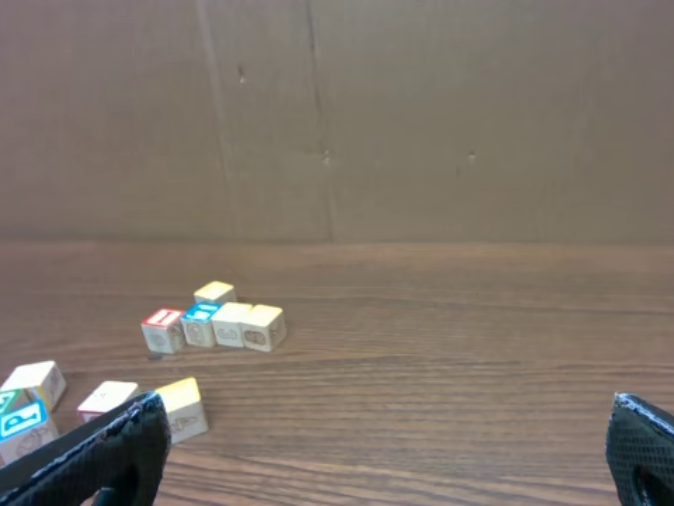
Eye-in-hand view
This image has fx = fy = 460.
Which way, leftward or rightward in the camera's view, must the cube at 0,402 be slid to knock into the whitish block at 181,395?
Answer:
rightward
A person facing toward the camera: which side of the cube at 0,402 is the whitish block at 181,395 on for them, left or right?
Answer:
left
